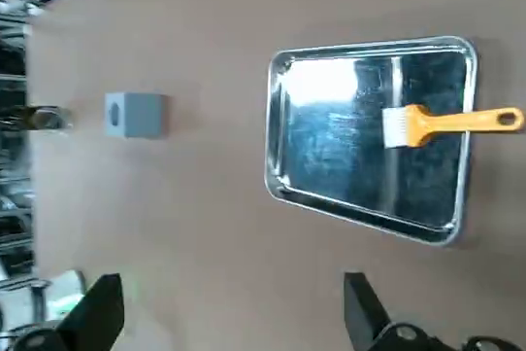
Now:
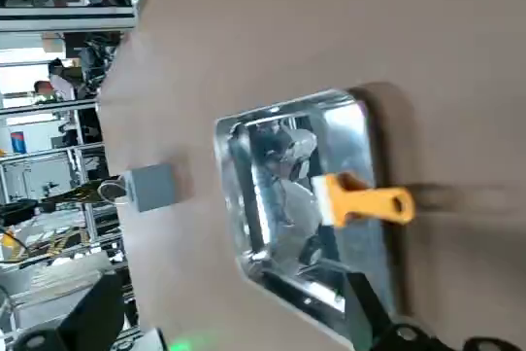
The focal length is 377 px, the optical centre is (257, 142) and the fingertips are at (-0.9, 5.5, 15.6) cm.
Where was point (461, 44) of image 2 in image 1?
out of view
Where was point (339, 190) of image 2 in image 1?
[421, 116]
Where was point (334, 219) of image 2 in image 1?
[407, 140]
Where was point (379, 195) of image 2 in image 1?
[477, 115]
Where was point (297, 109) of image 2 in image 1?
[385, 50]
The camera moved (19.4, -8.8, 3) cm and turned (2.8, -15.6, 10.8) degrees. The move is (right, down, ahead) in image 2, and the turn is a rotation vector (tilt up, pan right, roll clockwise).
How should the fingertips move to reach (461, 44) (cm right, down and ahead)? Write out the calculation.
Same point in image 1: out of view, so can't triangulate
Estimated depth ≈ 20.1 cm
Right of the camera = (x − centre x) × depth ÷ focal length = (461 − 257) × 20.1 ÷ 377 = 10.9 cm
Down from the camera = (y − centre y) × depth ÷ focal length = (44 − 142) × 20.1 ÷ 377 = -5.2 cm
Offset = (right, down, depth) − fingertips = (10.9, -5.2, 20.1) − (-0.9, 5.5, 15.6) = (11.8, -10.7, 4.5) cm
Would the fingertips close on that exact spot? no
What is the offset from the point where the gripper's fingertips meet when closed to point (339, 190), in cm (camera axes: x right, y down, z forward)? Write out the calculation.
Same point in image 1: (421, 116)
Lens distortion: small
With the camera's turn undone = (421, 116) rotated by (-2.8, 15.6, -10.8) degrees = (554, 85)
Parallax in x = 554 − 339 = 215 px
Pixels from centre = 554 − 257 = 297 px
Depth = (focal length × move right − pixels from centre × move ahead) ÷ parallax = (377 × 19.4 − 297 × 3) ÷ 215 = (7313.8 − 891) ÷ 215 = 6422.8 ÷ 215 = 29.9 cm
Right of the camera = (x − centre x) × depth ÷ focal length = (339 − 257) × 29.9 ÷ 377 = 6.5 cm
Down from the camera = (y − centre y) × depth ÷ focal length = (190 − 142) × 29.9 ÷ 377 = 3.8 cm
Offset = (right, down, depth) − fingertips = (6.5, 3.8, 29.9) − (-0.9, 5.5, 15.6) = (7.4, -1.7, 14.3) cm
Would the fingertips close on that exact spot? no
